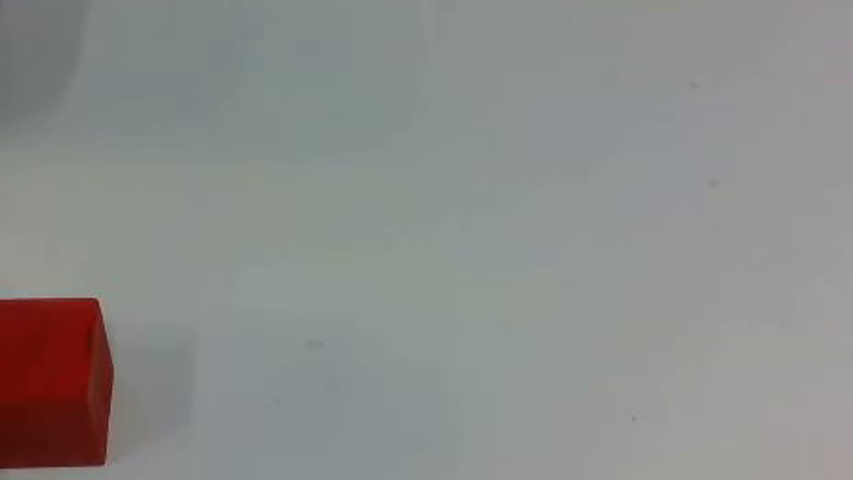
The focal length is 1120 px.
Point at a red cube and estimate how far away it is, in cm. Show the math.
Location: (34, 379)
Endpoints: (34, 298), (34, 468)
Size in pixels = 468 - 298 = 170 px
Real size ≈ 6.7 cm
Distance = focal length · real size / size in pixels = 1120 · 6.7 / 170 = 44.1 cm
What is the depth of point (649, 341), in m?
0.481
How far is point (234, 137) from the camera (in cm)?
57.1
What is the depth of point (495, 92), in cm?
59.0
